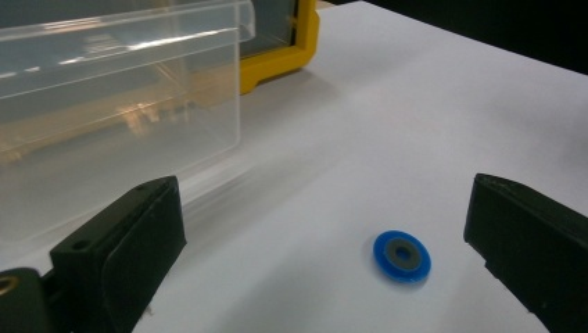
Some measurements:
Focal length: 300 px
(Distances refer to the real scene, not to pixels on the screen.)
1. I'm wondering how far the spot at pixel (20, 136) is from the spot at pixel (88, 108).
The spot at pixel (88, 108) and the spot at pixel (20, 136) sit about 0.039 m from each other.
2. Taking depth into account, what's the distance between the spot at pixel (498, 82) and the spot at pixel (42, 265)?
The segment joining the spot at pixel (498, 82) and the spot at pixel (42, 265) has a length of 0.406 m.
3. depth of the spot at pixel (535, 301)
From the viewpoint of this photo, the spot at pixel (535, 301) is 0.066 m away.
